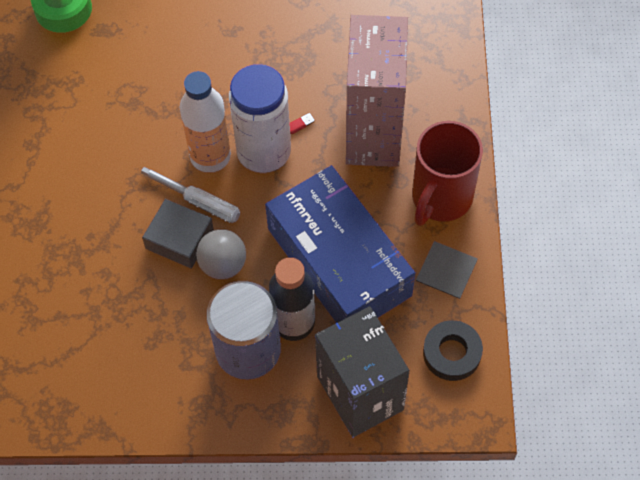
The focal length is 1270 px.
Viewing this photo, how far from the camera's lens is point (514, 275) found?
7.114 ft

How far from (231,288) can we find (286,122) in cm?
22.9

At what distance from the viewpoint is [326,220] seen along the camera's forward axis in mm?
1434

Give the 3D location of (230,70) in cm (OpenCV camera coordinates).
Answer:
(-11.3, -21.4, 160.4)

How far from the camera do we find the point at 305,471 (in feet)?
6.629

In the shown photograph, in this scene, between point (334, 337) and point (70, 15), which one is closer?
point (334, 337)

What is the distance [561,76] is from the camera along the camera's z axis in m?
2.347

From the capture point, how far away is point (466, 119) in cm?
156.7

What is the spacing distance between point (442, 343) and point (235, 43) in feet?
1.578

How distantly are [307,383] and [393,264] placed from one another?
0.538ft

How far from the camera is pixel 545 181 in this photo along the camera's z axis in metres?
2.249

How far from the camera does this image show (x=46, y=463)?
1.402 m

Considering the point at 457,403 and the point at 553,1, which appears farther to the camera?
the point at 553,1

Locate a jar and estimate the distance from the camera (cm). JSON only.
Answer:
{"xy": [260, 118], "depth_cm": 142.5}

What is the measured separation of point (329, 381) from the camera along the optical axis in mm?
1358

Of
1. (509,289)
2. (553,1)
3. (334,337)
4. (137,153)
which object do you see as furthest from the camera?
(553,1)

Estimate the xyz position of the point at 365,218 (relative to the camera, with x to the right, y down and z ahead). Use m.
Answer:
(0.051, -0.024, 1.435)

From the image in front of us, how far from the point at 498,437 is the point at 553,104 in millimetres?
1068
